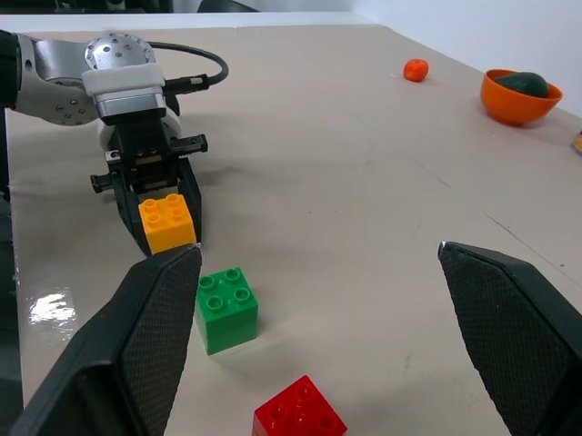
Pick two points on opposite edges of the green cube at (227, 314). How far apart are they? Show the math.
Actual size: about 4.4 cm
Edge pixels: (213, 274), (238, 344)
Apparent size = sqrt((238 - 213)^2 + (344 - 274)^2) = 74 px
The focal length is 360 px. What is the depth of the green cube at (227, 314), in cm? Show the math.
Distance from the camera = focal length * actual size / apparent size = 360 * 4.4 / 74 = 21.4 cm
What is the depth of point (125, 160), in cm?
26.6
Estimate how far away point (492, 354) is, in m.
0.077
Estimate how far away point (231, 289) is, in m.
0.206
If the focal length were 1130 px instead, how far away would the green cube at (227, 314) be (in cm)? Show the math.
Distance from the camera = focal length * actual size / apparent size = 1130 * 4.4 / 74 = 67.2 cm
